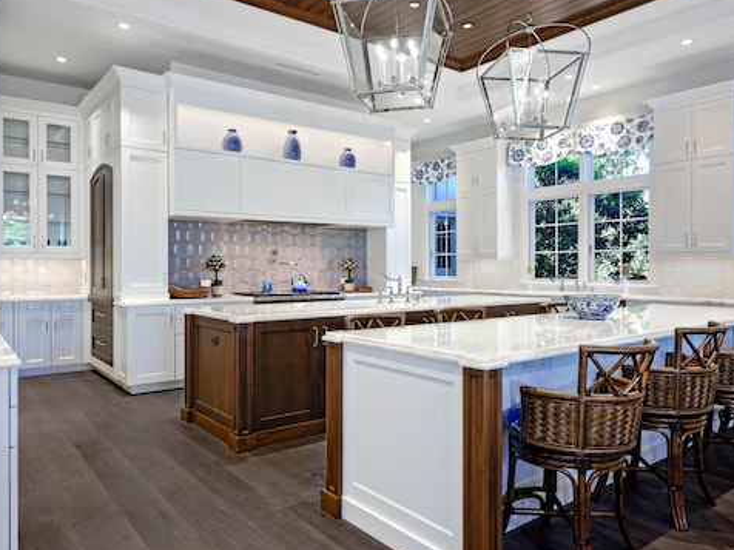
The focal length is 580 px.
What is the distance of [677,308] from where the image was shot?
424 centimetres

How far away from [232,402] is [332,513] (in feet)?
4.37

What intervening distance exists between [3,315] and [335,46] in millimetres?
4317

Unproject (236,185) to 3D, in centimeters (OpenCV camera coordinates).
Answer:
(-137, -93, 614)

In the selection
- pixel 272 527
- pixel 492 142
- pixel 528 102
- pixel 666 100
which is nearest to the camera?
pixel 272 527

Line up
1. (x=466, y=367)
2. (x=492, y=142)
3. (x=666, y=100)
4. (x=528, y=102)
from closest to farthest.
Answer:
(x=466, y=367)
(x=528, y=102)
(x=666, y=100)
(x=492, y=142)

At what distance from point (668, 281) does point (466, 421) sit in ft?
17.0

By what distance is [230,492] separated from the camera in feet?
9.88

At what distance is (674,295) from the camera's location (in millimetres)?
6239

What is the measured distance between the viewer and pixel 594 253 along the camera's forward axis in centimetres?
714

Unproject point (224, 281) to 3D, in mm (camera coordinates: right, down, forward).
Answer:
(-1621, 75, 6609)

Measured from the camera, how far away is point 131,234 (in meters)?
5.55

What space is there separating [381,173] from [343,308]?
3.48 meters

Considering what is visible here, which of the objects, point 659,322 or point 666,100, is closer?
point 659,322

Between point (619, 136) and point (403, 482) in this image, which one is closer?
point (403, 482)

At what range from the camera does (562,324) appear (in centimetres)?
320

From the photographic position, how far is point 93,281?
6335 mm

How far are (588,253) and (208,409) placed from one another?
509 cm

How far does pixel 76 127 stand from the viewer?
6.58m

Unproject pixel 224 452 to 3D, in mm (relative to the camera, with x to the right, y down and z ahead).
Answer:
(-912, 1137, 3677)

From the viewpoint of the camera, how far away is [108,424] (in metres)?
4.33

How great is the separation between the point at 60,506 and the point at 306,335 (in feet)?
5.81
